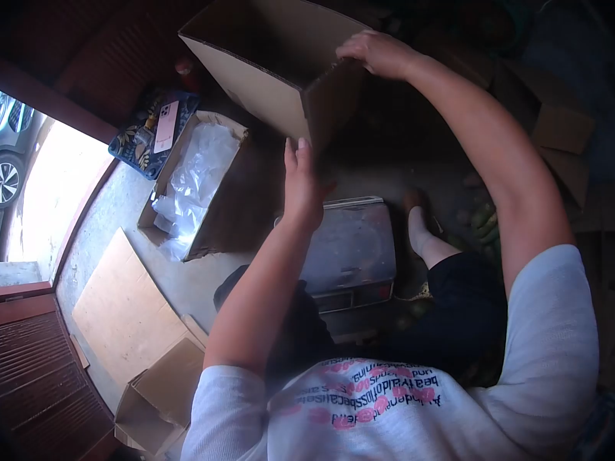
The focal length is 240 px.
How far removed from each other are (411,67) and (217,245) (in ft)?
2.16

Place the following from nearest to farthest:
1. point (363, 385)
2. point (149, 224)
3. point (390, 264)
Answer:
point (363, 385) → point (149, 224) → point (390, 264)

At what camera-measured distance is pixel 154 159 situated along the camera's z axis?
555mm

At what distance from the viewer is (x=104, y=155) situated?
28.67 inches

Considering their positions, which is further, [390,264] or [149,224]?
[390,264]

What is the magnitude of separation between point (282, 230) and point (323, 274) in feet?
1.23

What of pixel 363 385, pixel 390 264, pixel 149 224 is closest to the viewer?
pixel 363 385

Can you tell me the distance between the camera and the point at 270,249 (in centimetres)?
28.4

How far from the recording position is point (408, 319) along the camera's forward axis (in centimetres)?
67.4

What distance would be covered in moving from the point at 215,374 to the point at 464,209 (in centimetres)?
84.4

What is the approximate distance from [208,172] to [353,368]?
0.46 m

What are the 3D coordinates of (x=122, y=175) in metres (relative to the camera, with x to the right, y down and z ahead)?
(-0.785, -0.229, 0.757)

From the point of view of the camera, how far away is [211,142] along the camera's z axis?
1.754 ft

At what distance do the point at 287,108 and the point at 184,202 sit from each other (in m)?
0.35

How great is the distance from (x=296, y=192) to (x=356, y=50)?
8.53 inches

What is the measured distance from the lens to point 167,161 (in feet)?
1.66

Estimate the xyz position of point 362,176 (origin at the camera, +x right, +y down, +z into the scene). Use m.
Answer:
(0.181, -0.175, 0.747)

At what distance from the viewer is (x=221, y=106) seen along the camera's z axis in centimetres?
75.0

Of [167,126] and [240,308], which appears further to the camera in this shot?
[167,126]

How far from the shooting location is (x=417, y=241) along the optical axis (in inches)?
25.17

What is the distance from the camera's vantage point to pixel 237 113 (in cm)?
78.0

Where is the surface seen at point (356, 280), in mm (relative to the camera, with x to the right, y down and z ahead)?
(135, 141, 641)

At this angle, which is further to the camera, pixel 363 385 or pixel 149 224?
pixel 149 224
